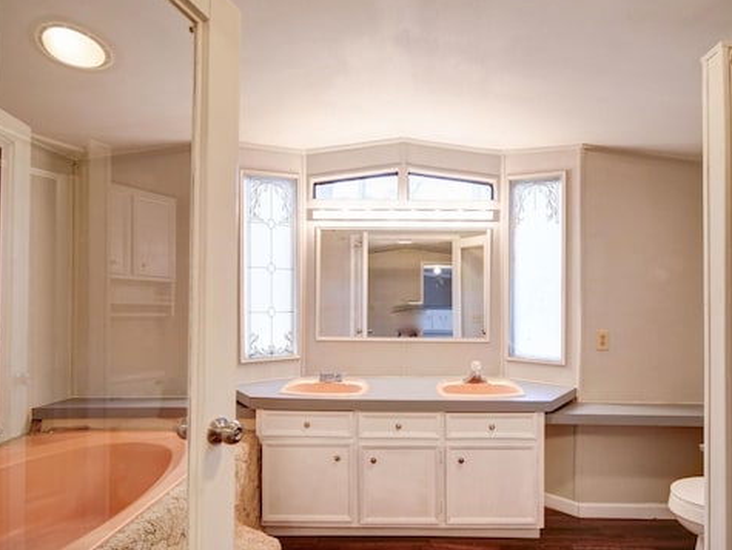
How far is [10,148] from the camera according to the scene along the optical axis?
0.87 meters

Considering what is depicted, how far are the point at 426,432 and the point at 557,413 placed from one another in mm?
751

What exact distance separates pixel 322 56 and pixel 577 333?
2043 mm

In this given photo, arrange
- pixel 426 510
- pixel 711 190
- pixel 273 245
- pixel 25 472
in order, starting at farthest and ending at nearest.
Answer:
pixel 273 245 > pixel 426 510 > pixel 711 190 > pixel 25 472

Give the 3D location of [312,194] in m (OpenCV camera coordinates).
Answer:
(-0.34, -0.51, 3.01)

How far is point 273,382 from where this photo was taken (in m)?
2.75

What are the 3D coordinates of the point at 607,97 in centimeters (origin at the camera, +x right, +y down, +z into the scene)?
(117, -85, 209)

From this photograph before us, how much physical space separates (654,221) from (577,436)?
1411mm

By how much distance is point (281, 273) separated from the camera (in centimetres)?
291

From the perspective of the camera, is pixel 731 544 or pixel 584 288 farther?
pixel 584 288

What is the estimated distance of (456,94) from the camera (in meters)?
2.21

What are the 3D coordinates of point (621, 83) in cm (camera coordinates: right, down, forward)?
(116, -86, 196)

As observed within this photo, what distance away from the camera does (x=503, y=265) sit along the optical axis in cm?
281

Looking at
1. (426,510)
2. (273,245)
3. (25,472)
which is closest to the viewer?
(25,472)

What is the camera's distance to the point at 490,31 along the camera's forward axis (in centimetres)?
167

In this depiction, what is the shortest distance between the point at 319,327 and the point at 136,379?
1612 mm

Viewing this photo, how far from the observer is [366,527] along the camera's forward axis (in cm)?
228

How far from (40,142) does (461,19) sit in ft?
4.38

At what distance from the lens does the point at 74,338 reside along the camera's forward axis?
4.15ft

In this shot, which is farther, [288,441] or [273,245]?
[273,245]

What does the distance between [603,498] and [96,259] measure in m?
2.84

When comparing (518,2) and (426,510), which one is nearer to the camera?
(518,2)

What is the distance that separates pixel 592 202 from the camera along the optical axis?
267 centimetres
